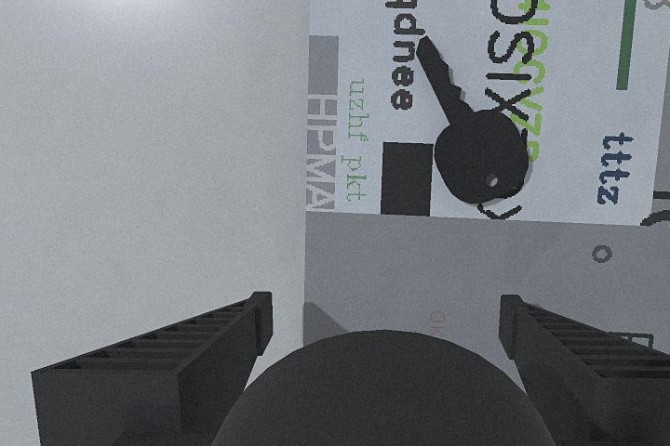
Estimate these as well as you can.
(1) Looking at the image, how far left or right of the fingertips is the key seen at [472, 139]?
Solution: Right 27 mm
(2) Which is the closer one to the gripper tips, the spot at [473, 190] or the spot at [625, 266]?
Solution: The spot at [473, 190]
(3) What's the depth of the key seen at [472, 139] in this frame?
Solution: Approx. 170 mm
